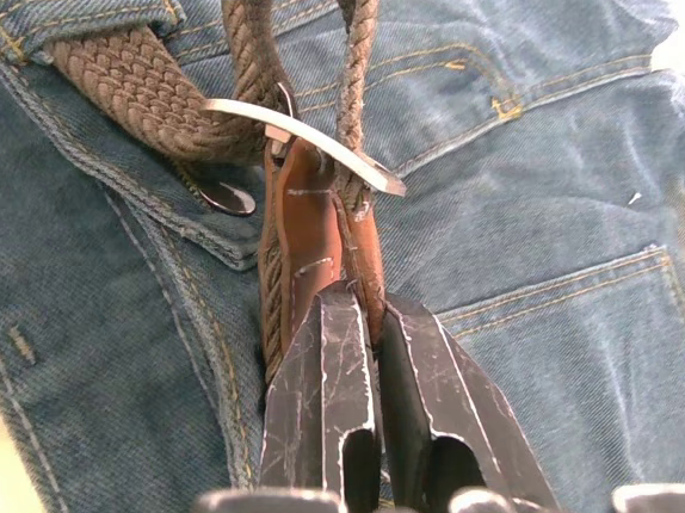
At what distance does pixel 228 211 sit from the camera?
0.136 meters

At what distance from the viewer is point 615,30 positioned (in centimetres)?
26.3

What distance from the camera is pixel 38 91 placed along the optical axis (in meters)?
0.126

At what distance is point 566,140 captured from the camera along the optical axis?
0.219 meters

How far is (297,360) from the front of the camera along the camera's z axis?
2.74 inches

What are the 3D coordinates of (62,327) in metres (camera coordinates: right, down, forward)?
(-0.069, 0.017, 0.113)

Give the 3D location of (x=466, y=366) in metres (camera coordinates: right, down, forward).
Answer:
(0.019, 0.017, 0.072)

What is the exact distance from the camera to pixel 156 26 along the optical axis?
143mm

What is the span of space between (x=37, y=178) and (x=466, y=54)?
17.4cm

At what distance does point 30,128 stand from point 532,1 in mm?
239

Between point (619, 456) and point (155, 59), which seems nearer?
point (155, 59)

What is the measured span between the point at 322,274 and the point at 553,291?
0.127m

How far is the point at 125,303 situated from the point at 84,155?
0.042 metres

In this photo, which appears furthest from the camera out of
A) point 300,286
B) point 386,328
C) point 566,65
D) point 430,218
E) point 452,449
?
point 566,65

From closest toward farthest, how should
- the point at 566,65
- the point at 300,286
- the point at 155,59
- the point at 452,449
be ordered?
1. the point at 452,449
2. the point at 300,286
3. the point at 155,59
4. the point at 566,65

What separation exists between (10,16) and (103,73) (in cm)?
2.6

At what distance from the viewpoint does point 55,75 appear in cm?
12.8

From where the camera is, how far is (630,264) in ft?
0.727

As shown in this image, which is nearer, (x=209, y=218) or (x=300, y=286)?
(x=300, y=286)

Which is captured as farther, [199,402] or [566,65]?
[566,65]

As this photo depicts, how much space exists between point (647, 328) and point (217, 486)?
0.656 feet

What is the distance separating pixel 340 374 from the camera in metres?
0.066

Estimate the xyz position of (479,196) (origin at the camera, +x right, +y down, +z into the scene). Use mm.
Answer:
(54, -24, 188)
